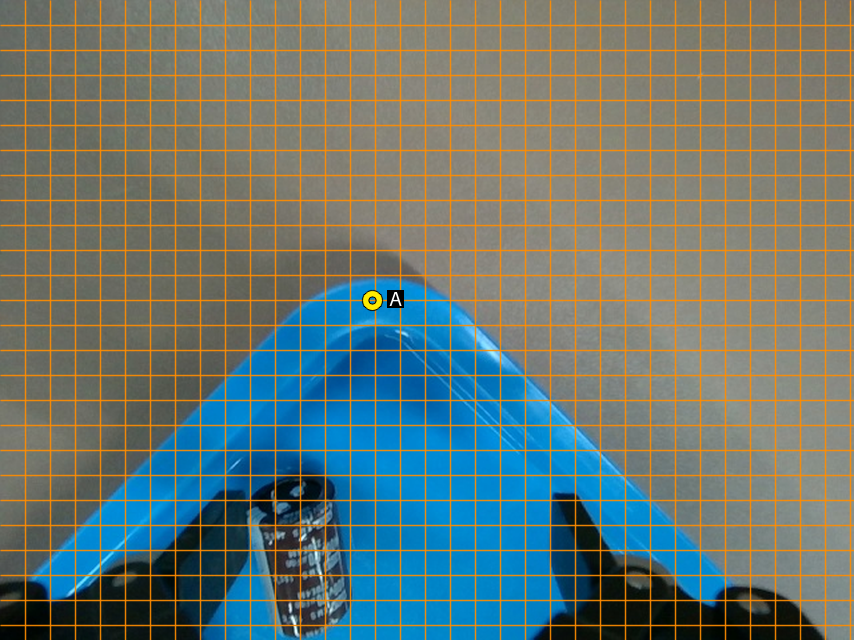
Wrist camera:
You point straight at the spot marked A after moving 0.2 in left and 2.8 in up.
